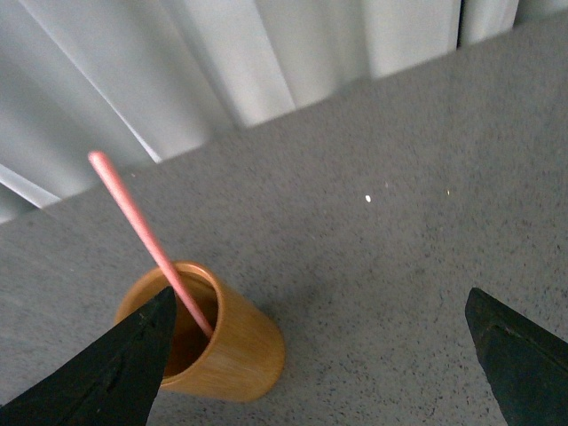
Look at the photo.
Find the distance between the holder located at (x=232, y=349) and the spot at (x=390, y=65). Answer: 0.43 m
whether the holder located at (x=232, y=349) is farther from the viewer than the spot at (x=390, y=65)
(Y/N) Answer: N
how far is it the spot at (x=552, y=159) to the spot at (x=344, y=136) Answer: 0.22 m
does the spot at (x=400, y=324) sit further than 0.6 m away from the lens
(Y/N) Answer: N
